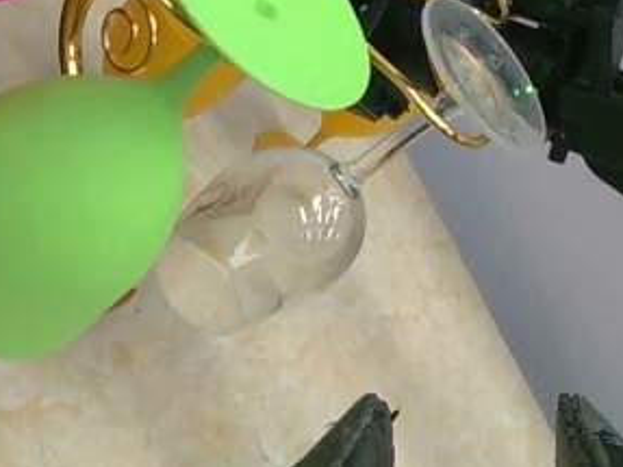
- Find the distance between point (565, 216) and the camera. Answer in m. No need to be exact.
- 0.87 m.
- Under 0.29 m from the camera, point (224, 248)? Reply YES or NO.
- NO.
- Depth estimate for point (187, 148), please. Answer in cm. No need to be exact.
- 71 cm.
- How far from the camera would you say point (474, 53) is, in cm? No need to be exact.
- 32 cm.
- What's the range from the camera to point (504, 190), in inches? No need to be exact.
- 36 in.
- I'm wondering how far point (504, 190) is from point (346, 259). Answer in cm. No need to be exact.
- 57 cm.
